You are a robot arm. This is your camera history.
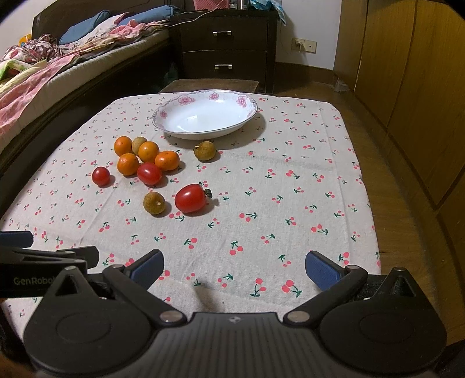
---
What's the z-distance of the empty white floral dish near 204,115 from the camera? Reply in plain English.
That's 38.7 cm.
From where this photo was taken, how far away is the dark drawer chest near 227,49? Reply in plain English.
About 92.9 cm from the camera.
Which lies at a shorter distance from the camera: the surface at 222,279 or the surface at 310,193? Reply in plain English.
The surface at 222,279, I think.
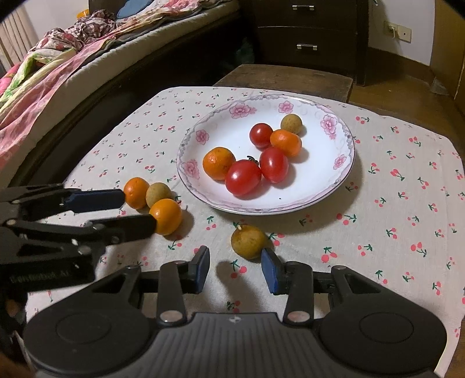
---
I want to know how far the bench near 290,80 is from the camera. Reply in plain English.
Looks like 37.3 cm.
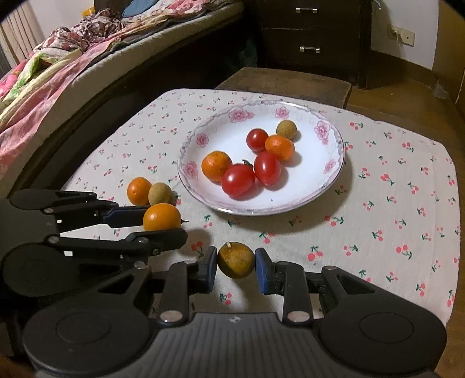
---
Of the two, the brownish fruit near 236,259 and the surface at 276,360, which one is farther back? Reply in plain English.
That would be the brownish fruit near 236,259.
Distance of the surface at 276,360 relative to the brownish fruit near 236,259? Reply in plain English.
I'd say 9.4 cm.
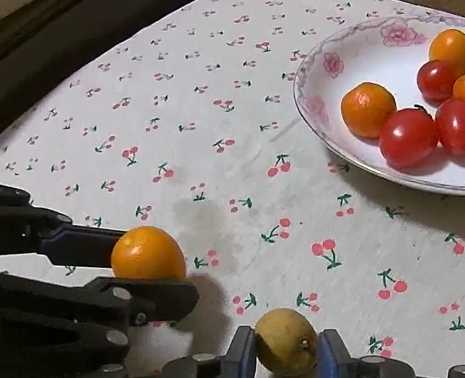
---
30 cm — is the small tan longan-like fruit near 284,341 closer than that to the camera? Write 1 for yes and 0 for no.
1
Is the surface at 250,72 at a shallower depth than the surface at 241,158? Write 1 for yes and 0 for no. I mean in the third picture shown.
0
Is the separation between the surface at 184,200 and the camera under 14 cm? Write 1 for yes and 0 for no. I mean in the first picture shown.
0
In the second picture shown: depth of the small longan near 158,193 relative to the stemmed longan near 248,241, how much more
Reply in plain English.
The small longan near 158,193 sits 4.9 cm further back.
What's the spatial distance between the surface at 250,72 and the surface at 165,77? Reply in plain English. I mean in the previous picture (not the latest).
I get 24.1 cm.
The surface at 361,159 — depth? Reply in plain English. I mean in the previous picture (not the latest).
About 22.8 cm from the camera.
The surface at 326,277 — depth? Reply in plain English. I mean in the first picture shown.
I'd say 10.5 cm.
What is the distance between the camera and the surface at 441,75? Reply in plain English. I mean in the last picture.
Looks like 24.5 cm.
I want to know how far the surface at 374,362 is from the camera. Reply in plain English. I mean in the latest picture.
Roughly 9.5 cm.
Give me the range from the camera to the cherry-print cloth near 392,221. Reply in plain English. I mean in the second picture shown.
Close to 16.4 cm.
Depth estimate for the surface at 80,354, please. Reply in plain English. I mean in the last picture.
It's 10.5 cm away.
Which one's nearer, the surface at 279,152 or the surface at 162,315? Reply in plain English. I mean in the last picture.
the surface at 162,315
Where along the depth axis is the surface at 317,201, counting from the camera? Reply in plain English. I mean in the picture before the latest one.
Looks like 21.1 cm.
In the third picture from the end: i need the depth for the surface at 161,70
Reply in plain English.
It's about 49.0 cm away.
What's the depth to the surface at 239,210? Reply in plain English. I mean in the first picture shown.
I'd say 24.5 cm.
